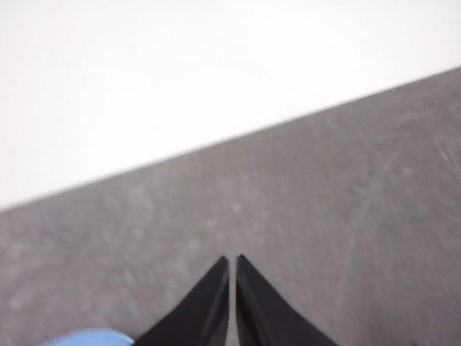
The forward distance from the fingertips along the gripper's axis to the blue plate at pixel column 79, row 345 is 15 cm.
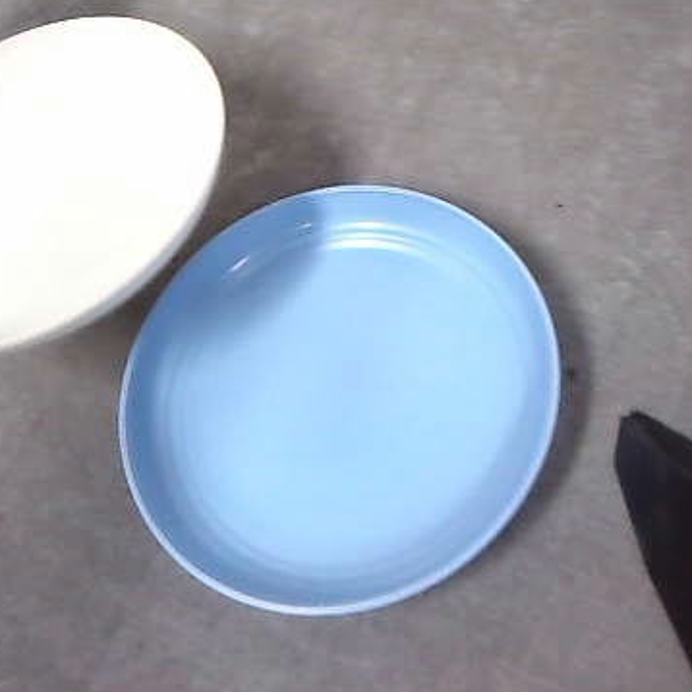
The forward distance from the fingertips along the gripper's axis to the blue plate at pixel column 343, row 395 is 24 cm.
